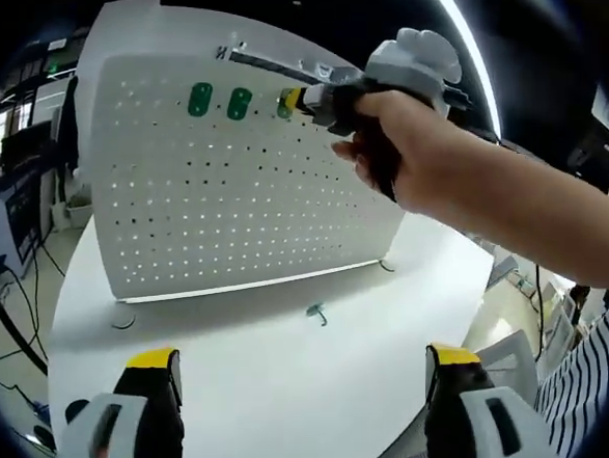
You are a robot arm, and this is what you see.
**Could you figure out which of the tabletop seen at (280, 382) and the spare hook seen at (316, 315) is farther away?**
the spare hook

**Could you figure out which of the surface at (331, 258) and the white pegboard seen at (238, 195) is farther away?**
the surface at (331, 258)

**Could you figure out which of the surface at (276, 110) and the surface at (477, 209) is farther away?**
the surface at (276, 110)

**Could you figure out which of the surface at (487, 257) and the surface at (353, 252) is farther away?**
the surface at (487, 257)

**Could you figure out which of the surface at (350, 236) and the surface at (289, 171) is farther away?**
the surface at (350, 236)

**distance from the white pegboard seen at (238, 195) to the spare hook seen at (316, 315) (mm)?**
258 mm

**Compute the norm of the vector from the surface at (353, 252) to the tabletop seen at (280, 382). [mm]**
378 mm

